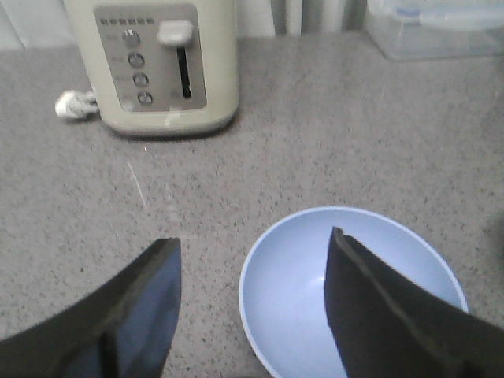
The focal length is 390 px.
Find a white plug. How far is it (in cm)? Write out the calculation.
Position in the image: (74, 105)
Edge pixels: (76, 91), (76, 119)
Size in pixels = 119 - 91 = 28 px
Physical size ≈ 3.1 cm
Depth = focal length * physical size / size in pixels = 390 * 3.1 / 28 = 43.2 cm
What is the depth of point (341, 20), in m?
0.61
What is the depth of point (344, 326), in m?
0.10
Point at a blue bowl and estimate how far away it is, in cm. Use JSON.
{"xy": [282, 311], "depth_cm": 27.3}
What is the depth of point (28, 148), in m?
0.41
